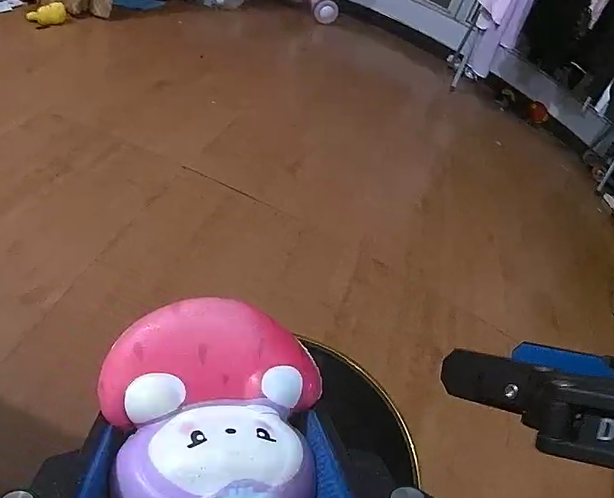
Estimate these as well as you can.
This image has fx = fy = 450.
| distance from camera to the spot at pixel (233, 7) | 2.03 meters |
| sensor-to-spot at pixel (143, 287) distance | 0.67 meters |
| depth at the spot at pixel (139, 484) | 0.08 meters |
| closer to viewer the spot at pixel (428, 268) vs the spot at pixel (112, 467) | the spot at pixel (112, 467) |
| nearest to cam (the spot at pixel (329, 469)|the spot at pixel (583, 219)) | the spot at pixel (329, 469) |
